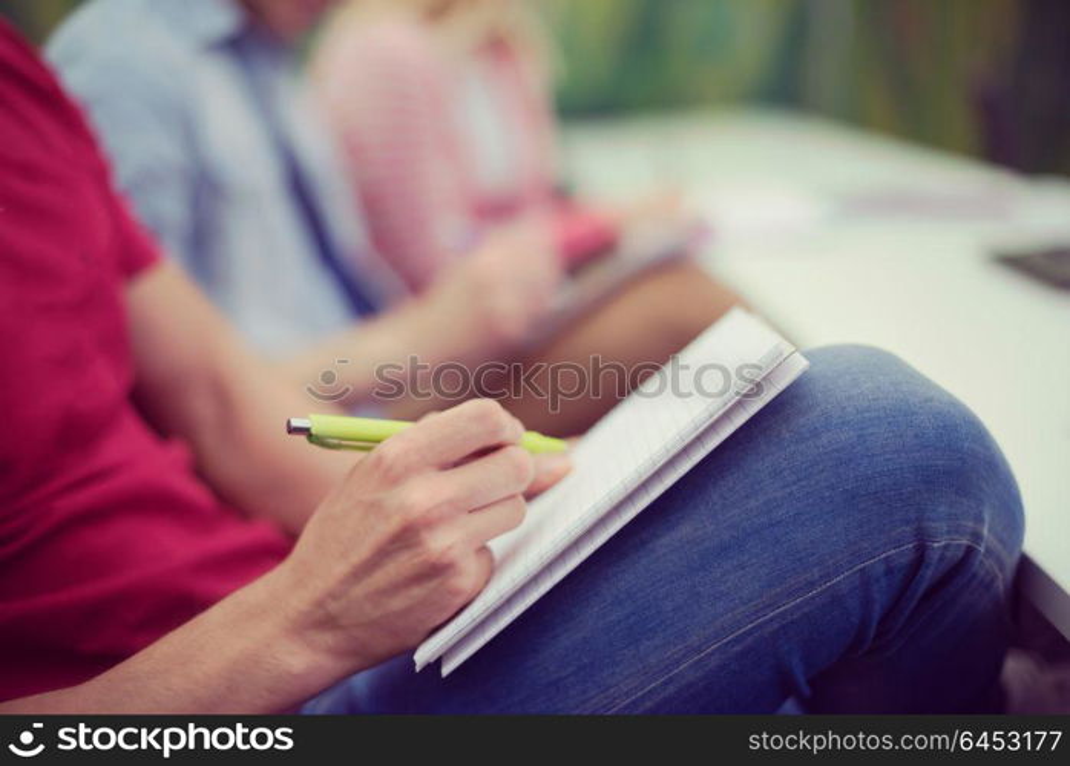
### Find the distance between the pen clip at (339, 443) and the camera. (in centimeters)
about 53.1cm

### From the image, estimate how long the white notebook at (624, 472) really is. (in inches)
about 8.4in

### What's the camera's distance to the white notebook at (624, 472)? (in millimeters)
about 531mm

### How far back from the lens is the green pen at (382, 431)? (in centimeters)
about 53.1cm

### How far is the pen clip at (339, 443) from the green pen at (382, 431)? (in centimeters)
about 1.9cm

